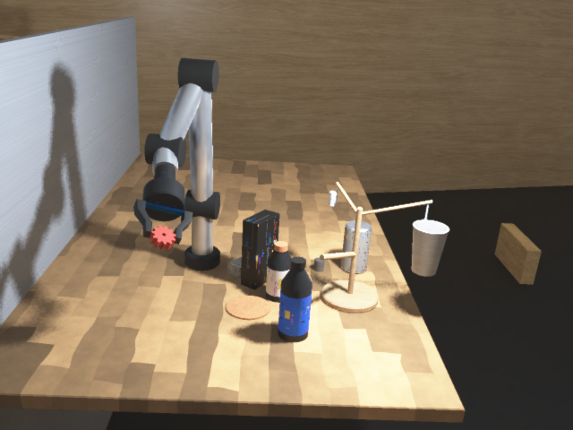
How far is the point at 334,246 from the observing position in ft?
5.140

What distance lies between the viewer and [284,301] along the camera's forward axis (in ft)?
3.621

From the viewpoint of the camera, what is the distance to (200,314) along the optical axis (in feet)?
3.939

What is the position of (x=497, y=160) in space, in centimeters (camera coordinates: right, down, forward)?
(176.8, -45.4, 473.7)

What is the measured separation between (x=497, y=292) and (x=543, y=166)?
2260mm

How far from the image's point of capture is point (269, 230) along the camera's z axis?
1301mm

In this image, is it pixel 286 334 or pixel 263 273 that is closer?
pixel 286 334

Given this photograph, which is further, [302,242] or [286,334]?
[302,242]

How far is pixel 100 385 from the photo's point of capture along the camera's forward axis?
3.190ft

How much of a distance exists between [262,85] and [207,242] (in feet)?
9.053

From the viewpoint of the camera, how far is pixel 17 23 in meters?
3.415

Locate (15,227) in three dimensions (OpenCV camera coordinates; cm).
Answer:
(-55.9, 2.5, 116.6)

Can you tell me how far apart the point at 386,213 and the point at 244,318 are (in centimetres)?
303.5

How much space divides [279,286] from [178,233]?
0.971 feet

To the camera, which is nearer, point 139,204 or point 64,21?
point 139,204

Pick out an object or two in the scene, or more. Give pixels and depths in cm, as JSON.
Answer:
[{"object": "box", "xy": [258, 246], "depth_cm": 127.8}, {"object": "gear", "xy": [162, 237], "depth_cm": 103.3}]

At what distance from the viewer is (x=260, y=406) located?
3.148 feet

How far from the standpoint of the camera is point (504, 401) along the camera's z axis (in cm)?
223.7
